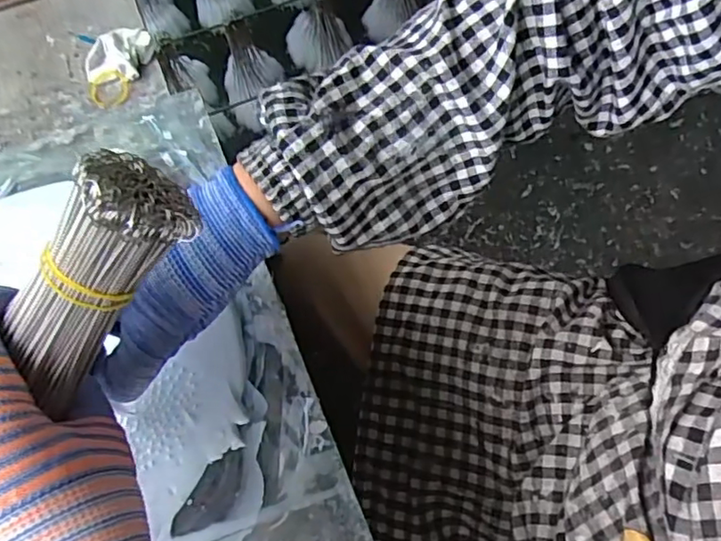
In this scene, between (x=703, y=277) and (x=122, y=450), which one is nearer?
(x=122, y=450)

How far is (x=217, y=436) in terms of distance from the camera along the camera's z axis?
0.346m

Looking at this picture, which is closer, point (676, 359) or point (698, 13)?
point (698, 13)

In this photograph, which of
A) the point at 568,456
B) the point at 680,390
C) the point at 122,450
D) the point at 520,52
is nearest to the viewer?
the point at 122,450

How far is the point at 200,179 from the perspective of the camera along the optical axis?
1.380ft

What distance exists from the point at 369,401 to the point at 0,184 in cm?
33.5

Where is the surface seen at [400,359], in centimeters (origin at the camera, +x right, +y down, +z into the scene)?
(3.5, 7.9, 53.5)

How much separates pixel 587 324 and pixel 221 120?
81.1 centimetres

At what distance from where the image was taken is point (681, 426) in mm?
331

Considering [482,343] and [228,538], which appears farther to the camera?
[482,343]

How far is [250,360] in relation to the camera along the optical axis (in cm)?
36.6

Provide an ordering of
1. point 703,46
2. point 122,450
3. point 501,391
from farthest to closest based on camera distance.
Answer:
1. point 501,391
2. point 703,46
3. point 122,450

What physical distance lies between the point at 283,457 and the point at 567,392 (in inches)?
8.85

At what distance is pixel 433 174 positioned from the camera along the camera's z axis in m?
0.326

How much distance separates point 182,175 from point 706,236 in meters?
1.069

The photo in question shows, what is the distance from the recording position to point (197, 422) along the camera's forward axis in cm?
34.9

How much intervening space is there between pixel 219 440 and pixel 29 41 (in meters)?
0.360

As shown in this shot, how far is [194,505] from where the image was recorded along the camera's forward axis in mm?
332

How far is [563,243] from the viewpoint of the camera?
45.57 inches

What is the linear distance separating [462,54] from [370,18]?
0.923 meters

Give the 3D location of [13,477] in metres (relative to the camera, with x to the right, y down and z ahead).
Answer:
(-0.116, 0.069, 0.202)

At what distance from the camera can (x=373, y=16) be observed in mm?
1138

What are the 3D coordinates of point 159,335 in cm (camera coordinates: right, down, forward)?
(-9.7, 3.1, 29.0)
